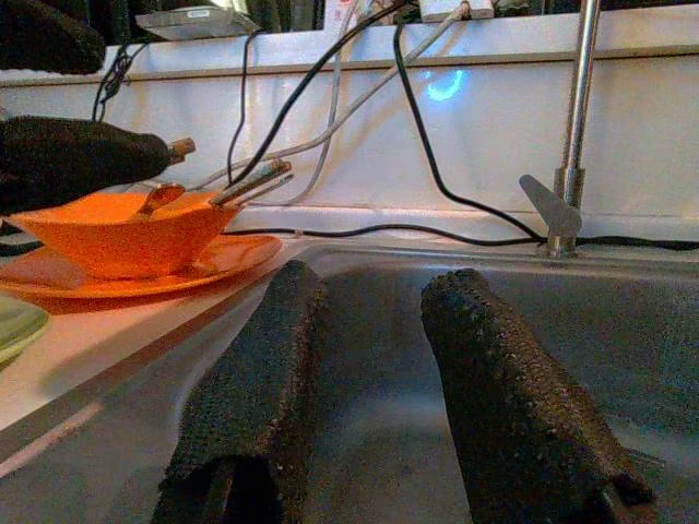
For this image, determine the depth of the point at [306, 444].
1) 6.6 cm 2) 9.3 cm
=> 1
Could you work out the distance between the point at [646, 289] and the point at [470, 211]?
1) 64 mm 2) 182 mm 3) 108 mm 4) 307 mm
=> 2
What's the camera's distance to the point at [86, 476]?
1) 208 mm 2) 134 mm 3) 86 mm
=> 2
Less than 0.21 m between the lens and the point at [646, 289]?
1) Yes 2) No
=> 2
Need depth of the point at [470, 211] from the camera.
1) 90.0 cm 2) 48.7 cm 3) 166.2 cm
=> 2
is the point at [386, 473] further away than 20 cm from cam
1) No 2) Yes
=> 2
